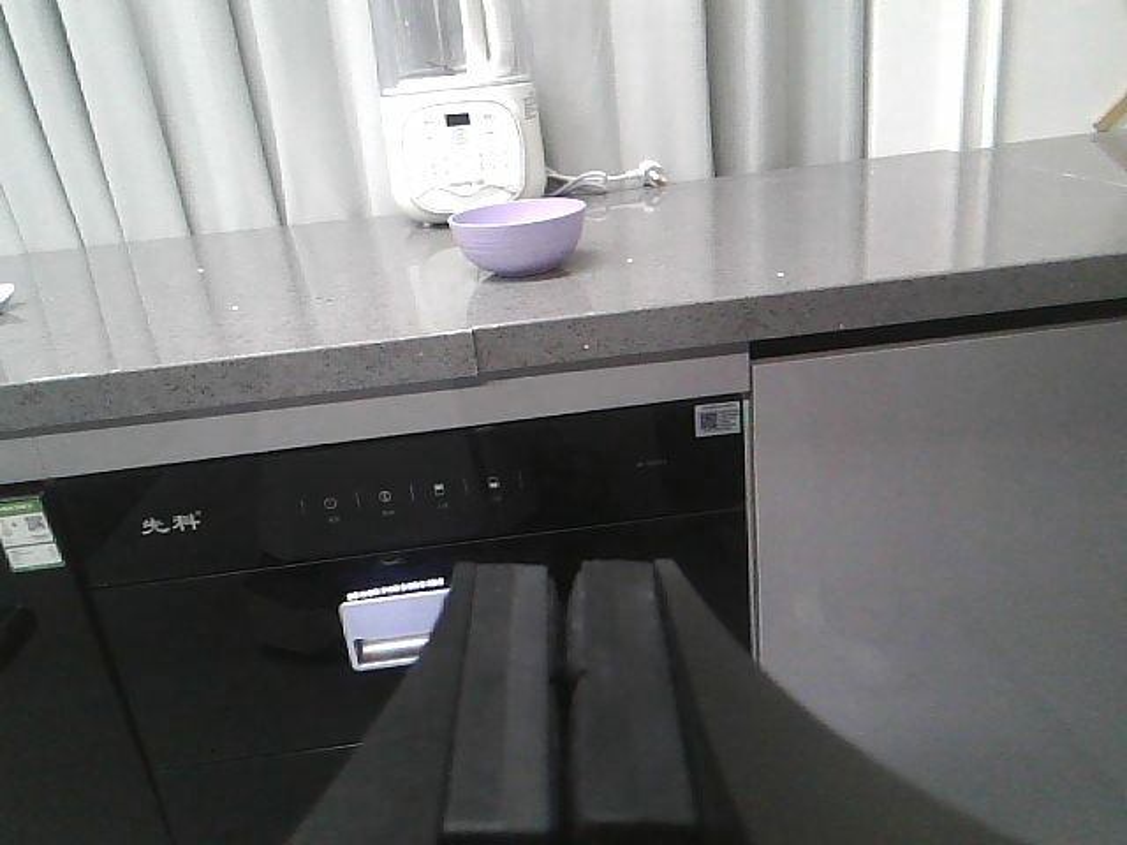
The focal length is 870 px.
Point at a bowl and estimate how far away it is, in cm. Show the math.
Location: (522, 236)
Edge pixels: (460, 248), (582, 227)
Size in the image = sqrt((582 - 460)^2 + (248 - 227)^2) = 124 px
Actual size: about 11.6 cm
Depth = focal length * actual size / size in the image = 870 * 11.6 / 124 = 81.4 cm
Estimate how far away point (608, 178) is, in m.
1.258
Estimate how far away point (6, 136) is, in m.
1.225
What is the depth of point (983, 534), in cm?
80.2
